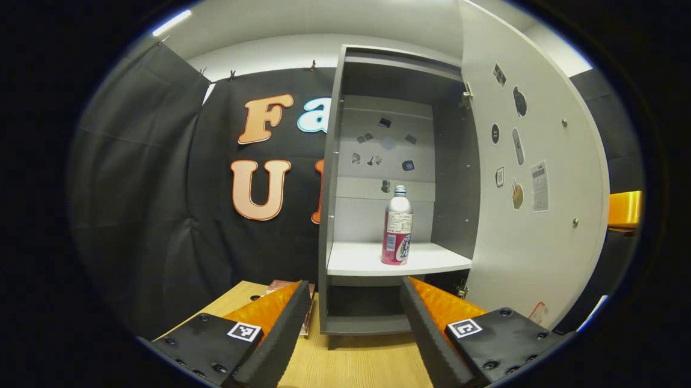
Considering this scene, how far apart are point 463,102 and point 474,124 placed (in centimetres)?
10.3

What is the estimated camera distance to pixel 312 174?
842mm

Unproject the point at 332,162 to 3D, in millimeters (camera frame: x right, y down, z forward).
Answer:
(-26, -70, 368)

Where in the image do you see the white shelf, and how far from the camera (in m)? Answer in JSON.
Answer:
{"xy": [365, 259], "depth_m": 0.458}

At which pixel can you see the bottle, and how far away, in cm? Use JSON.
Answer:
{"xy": [397, 225], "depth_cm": 41.0}

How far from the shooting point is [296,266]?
2.724 ft

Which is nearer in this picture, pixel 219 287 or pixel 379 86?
pixel 379 86

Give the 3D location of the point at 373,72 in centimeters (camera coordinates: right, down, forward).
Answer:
(8.1, -41.2, 46.6)

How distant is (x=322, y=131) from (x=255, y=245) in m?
0.697

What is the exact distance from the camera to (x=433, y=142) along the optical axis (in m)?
0.680

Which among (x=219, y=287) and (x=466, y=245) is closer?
(x=466, y=245)

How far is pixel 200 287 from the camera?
70.5 centimetres

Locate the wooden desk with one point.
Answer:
(353,367)

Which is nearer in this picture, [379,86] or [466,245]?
[466,245]

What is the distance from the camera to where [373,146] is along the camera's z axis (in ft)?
2.229

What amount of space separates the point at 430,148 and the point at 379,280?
23.76 inches

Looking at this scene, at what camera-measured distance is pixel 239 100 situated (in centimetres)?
85.2

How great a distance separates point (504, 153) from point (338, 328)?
0.603 meters

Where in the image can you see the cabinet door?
(533, 175)

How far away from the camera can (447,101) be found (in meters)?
0.536

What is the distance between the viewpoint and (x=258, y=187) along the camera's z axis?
32.78 inches
